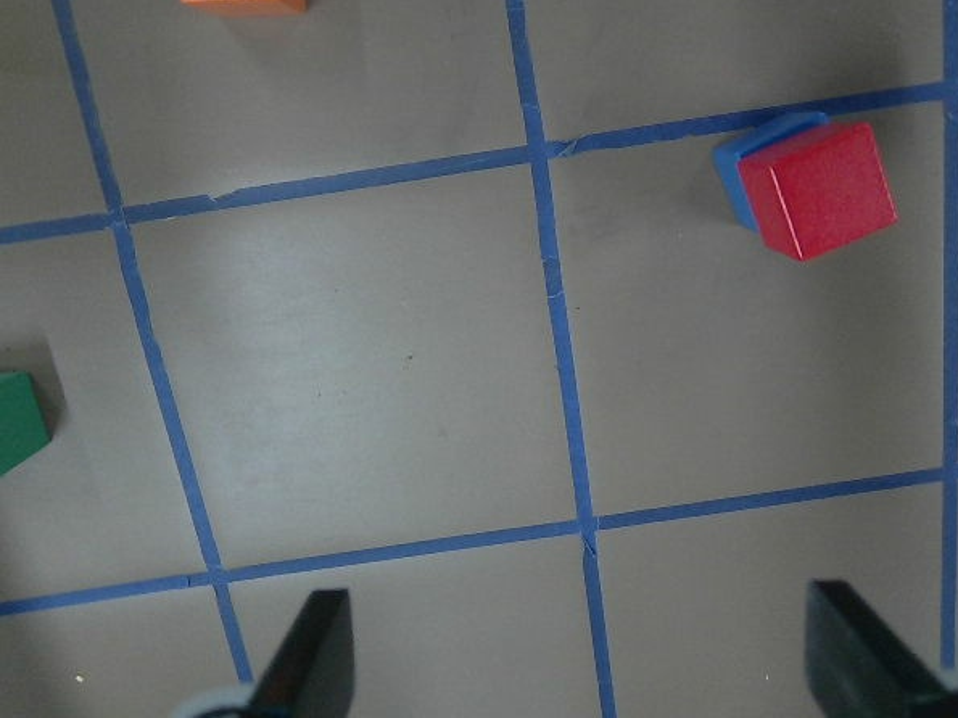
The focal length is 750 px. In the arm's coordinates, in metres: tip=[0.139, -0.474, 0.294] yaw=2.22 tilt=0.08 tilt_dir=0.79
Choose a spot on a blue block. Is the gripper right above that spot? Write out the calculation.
Blue block: at (796, 123)
Going straight down, the gripper lands at: (532, 332)
Error right in the image ≈ 0.136 m
Error up in the image ≈ 0.116 m
Image right, in the arm's axes = (cos(yaw), sin(yaw)) = (cos(2.22), sin(2.22)) = (-0.605, 0.797)
Image up, in the arm's axes = (-sin(yaw), cos(yaw)) = (-0.797, -0.605)
Move = error right × image right + error up × image up = 0.136 × (-0.605, 0.797) + 0.116 × (-0.797, -0.605) = (-0.175, 0.038) m
New position = tip + move = (0.139, -0.474) + (-0.175, 0.038) = (-0.036, -0.436) m
Distance to move = √((-0.175)² + 0.038²) = 0.179 m
Lined up (within 0.02 m)? 0.179 ≥ 0.02, so no
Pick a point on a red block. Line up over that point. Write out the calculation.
Red block: at (817, 185)
Going straight down, the gripper lands at: (532, 332)
Error right in the image ≈ 0.129 m
Error up in the image ≈ 0.084 m
Image right, in the arm's axes = (cos(yaw), sin(yaw)) = (cos(2.22), sin(2.22)) = (-0.605, 0.797)
Image up, in the arm's axes = (-sin(yaw), cos(yaw)) = (-0.797, -0.605)
Move = error right × image right + error up × image up = 0.129 × (-0.605, 0.797) + 0.084 × (-0.797, -0.605) = (-0.145, 0.052) m
New position = tip + move = (0.139, -0.474) + (-0.145, 0.052) = (-0.006, -0.422) m
Distance to move = √((-0.145)² + 0.052²) = 0.154 m
Lined up already (within 0.02 m)? 0.154 ≥ 0.02, so no
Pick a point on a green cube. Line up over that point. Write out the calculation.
Green cube: at (23, 429)
Going straight down, the gripper lands at: (532, 332)
Error right in the image ≈ -0.306 m
Error up in the image ≈ -0.048 m
Image right, in the arm's axes = (cos(yaw), sin(yaw)) = (cos(2.22), sin(2.22)) = (-0.605, 0.797)
Image up, in the arm's axes = (-sin(yaw), cos(yaw)) = (-0.797, -0.605)
Move = error right × image right + error up × image up = -0.306 × (-0.605, 0.797) + (-0.048) × (-0.797, -0.605) = (0.223, -0.215) m
New position = tip + move = (0.139, -0.474) + (0.223, -0.215) = (0.362, -0.689) m
Distance to move = √(0.223² + (-0.215)²) = 0.310 m
Lined up already (within 0.02 m)? 0.310 ≥ 0.02, so no
